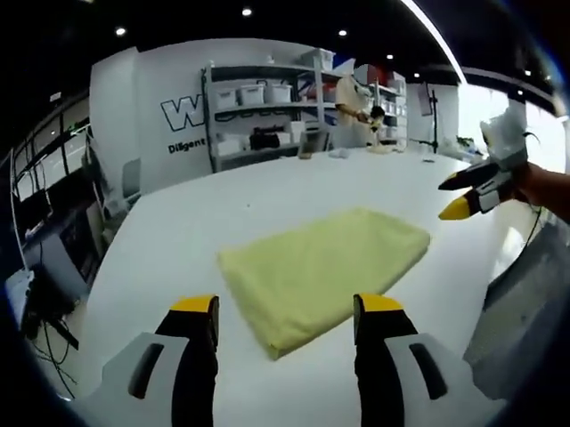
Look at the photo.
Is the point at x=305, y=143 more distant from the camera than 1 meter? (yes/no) yes
